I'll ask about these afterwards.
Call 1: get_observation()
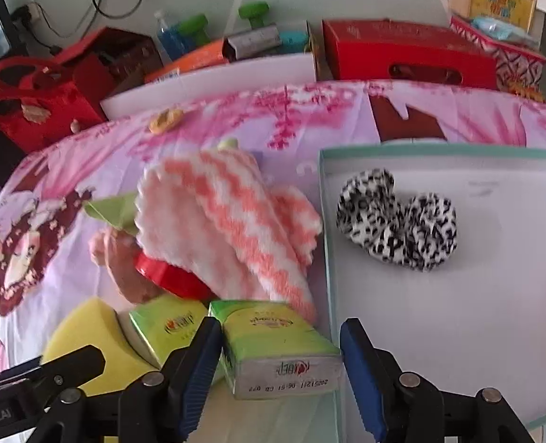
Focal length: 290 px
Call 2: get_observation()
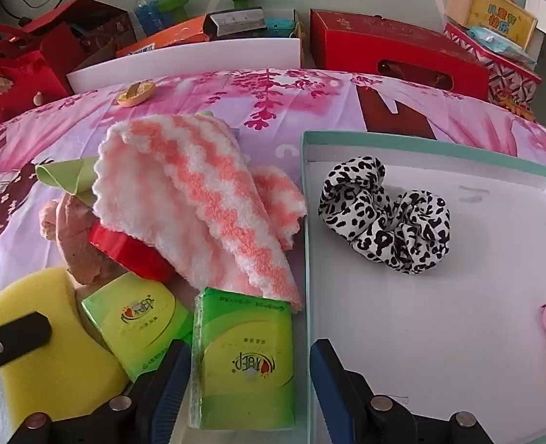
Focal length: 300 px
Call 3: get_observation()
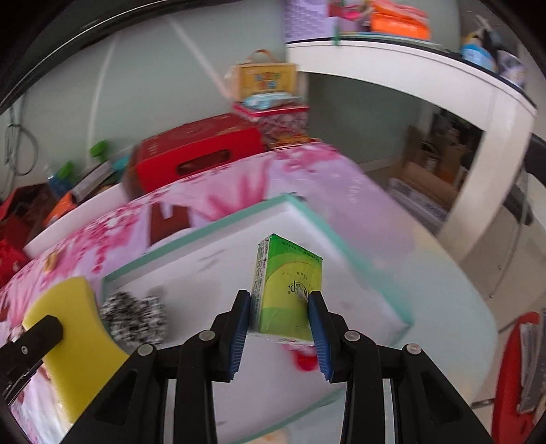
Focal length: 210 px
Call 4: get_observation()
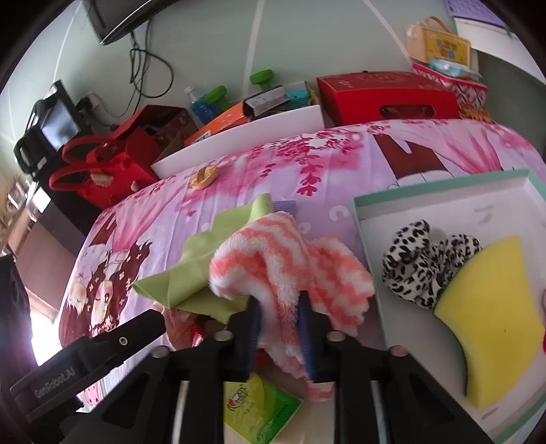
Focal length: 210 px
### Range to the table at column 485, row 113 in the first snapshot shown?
301 millimeters.

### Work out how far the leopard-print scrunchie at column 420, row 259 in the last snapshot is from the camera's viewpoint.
112 millimeters.

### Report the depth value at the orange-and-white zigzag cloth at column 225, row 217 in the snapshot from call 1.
173 millimeters.

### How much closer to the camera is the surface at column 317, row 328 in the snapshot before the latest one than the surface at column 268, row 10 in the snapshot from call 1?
463 millimeters.

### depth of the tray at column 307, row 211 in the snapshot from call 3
274 millimeters.

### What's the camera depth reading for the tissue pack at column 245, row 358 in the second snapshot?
108 millimeters.

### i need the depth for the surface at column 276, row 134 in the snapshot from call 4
368 millimeters.

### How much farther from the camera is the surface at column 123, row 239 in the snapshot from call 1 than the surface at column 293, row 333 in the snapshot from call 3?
71 millimeters.

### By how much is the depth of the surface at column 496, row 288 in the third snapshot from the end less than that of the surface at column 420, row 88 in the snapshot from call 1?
193 millimeters.

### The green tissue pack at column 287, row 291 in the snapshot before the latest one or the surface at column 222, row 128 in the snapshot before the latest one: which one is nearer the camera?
The green tissue pack at column 287, row 291 in the snapshot before the latest one.

